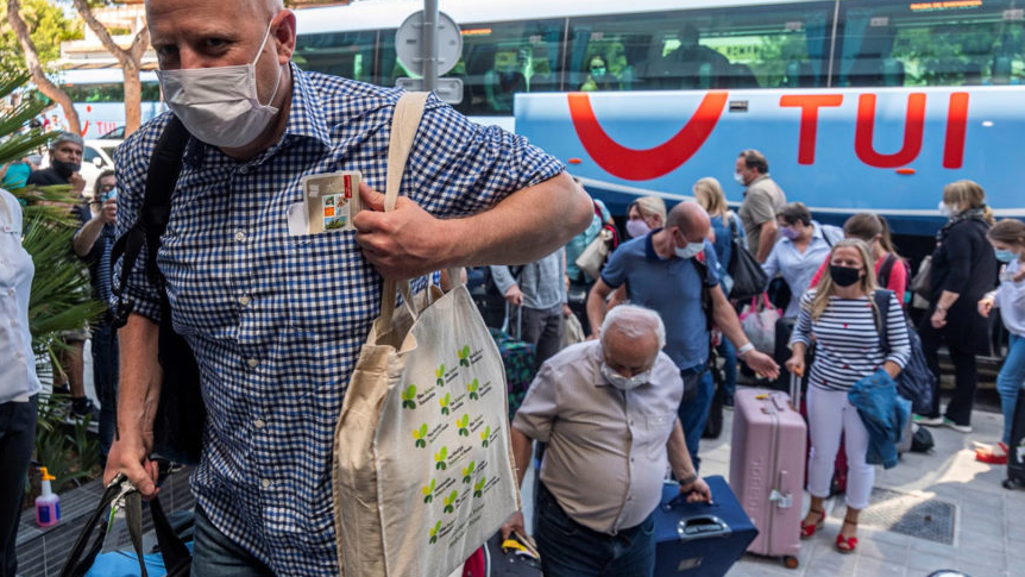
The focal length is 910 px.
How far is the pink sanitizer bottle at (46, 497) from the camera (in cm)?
432.8
